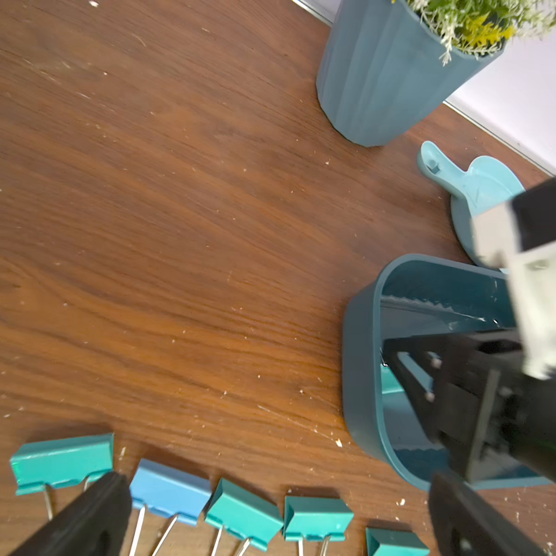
- how far the plant pot near [383, 78] from gripper fingers
[cm] Reply in plain English.
- Estimated at 29.2 cm.
- How far apart are the fingertips and the teal clip near [244, 514], in cm? Reply in plain English.
- The teal clip near [244, 514] is 15.7 cm away.
- How far left/right must the TCP travel to sit in line with the dark teal storage box near [430, 294], in cm? Reply in plain English.
- That's 15.9 cm right.
- Along the line the hand is pointing, how far ahead of the fingertips does the dark teal storage box near [430, 294] lie, in cm? Reply in plain English.
- Around 22.1 cm forward.
